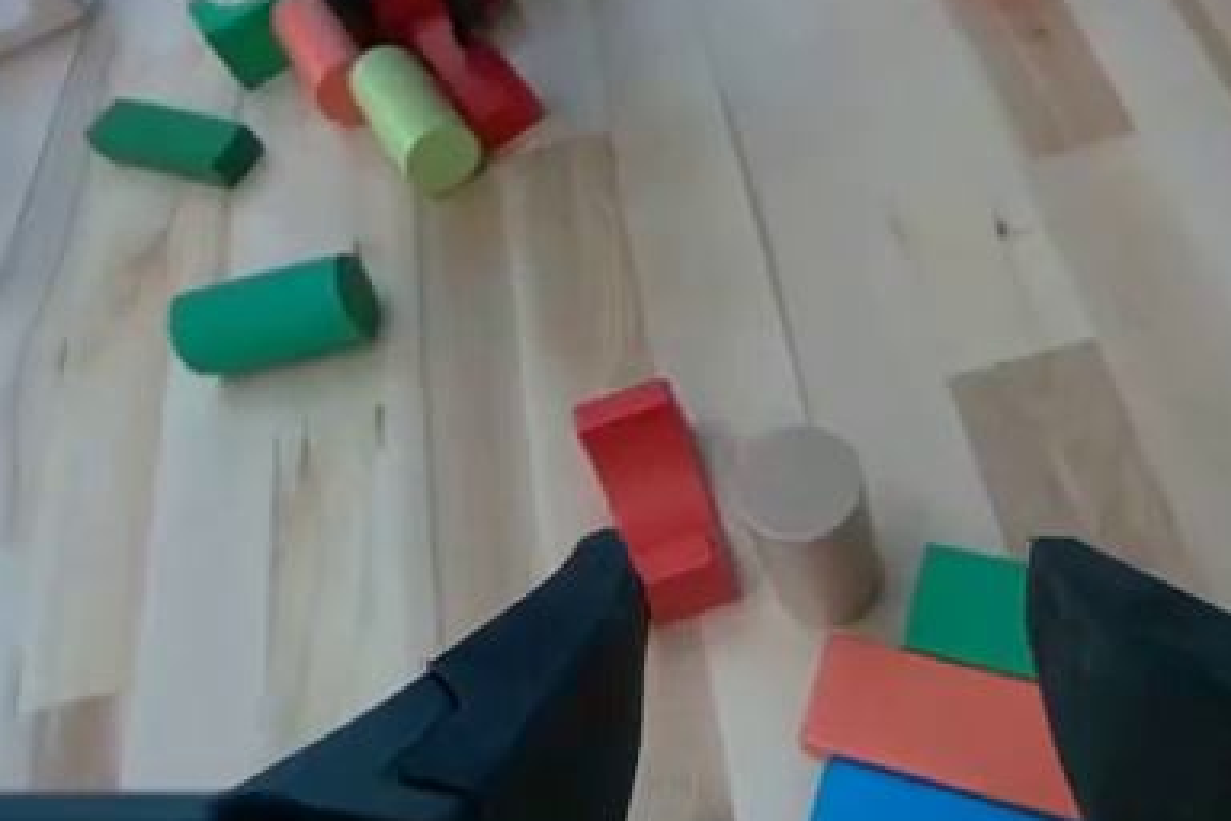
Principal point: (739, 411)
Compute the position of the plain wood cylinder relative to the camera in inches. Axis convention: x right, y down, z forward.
(0.5, 1.0, 9.3)

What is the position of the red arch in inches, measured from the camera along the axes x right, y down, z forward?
(-0.9, 0.9, 11.8)

